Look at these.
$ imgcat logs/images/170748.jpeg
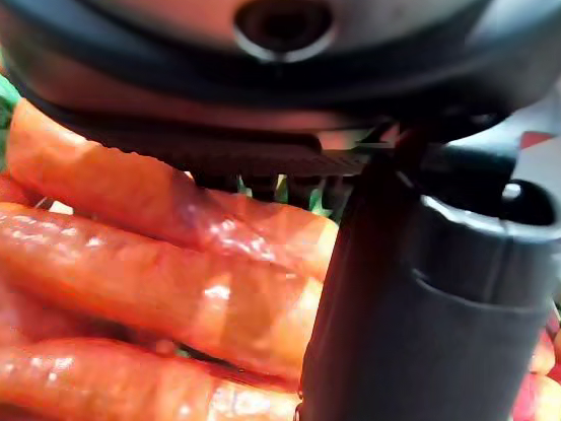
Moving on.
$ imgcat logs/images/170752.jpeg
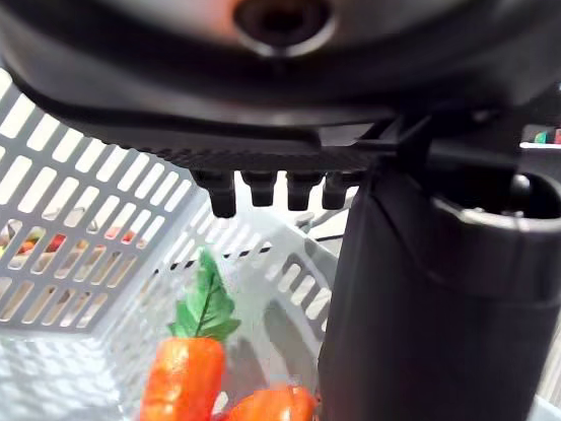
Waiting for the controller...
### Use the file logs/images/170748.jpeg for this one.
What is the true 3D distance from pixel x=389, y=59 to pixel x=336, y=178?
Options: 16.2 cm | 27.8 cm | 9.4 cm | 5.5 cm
5.5 cm

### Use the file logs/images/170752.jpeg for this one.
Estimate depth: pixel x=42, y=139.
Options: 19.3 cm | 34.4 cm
19.3 cm

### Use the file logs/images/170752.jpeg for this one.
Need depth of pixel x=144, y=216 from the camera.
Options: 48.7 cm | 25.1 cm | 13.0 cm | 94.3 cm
25.1 cm

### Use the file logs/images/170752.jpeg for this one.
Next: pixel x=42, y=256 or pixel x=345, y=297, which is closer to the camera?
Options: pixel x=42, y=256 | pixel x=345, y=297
pixel x=345, y=297

